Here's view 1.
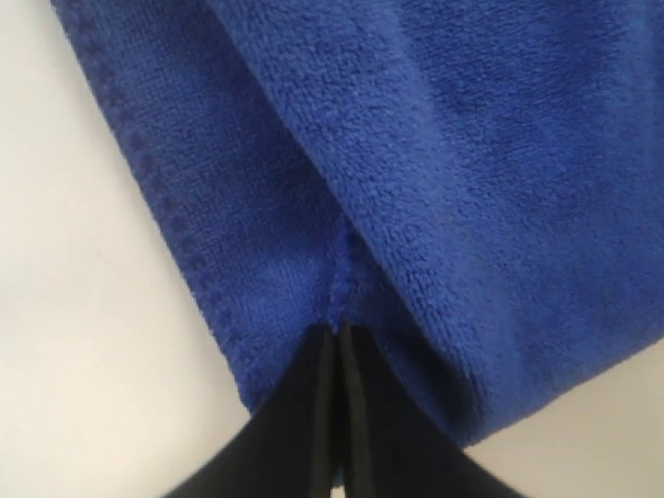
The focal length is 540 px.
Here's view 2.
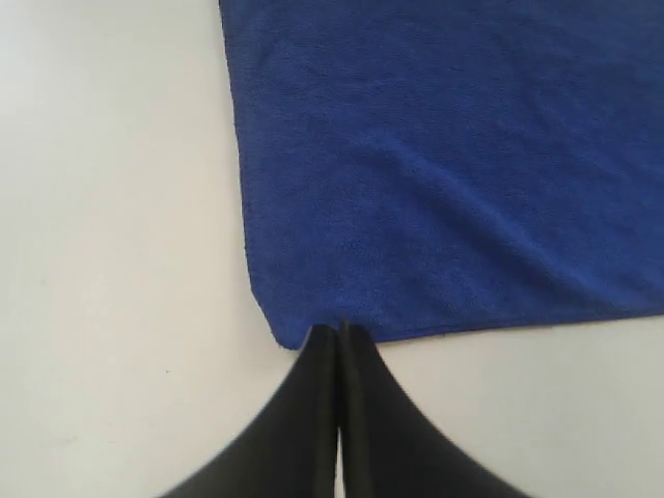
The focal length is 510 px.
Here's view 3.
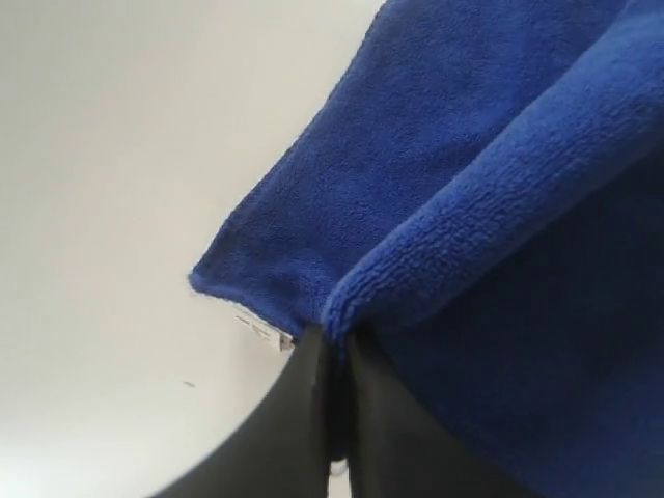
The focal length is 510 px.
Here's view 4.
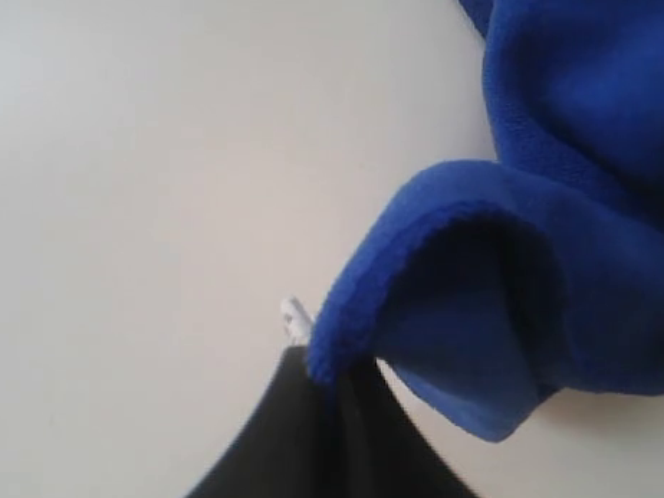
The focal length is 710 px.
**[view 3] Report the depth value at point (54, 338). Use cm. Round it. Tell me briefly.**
Estimated at 29 centimeters.

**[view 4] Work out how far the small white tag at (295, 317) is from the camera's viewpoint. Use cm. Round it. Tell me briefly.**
Depth: 28 centimeters.

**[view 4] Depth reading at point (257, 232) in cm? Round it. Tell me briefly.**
Roughly 28 centimeters.

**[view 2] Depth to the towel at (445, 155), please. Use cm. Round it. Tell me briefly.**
I'd estimate 33 centimeters.

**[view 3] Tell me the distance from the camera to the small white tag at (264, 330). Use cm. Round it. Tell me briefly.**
Looks like 23 centimeters.

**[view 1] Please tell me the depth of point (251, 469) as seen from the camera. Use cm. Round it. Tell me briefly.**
It's roughly 7 centimeters from the lens.

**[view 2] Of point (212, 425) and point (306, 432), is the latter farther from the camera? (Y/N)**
N.

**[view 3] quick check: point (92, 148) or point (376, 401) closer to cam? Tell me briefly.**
Point (376, 401).

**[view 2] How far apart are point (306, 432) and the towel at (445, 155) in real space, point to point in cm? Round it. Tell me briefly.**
Roughly 28 centimeters in a straight line.

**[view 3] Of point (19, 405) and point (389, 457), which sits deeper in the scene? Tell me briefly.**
Point (19, 405), it's more distant.

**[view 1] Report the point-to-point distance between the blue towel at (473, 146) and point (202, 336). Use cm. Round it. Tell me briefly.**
approx 8 centimeters

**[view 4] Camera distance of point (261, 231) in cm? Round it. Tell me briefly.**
Estimated at 28 centimeters.

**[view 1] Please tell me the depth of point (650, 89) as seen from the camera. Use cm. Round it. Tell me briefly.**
I'd say 15 centimeters.

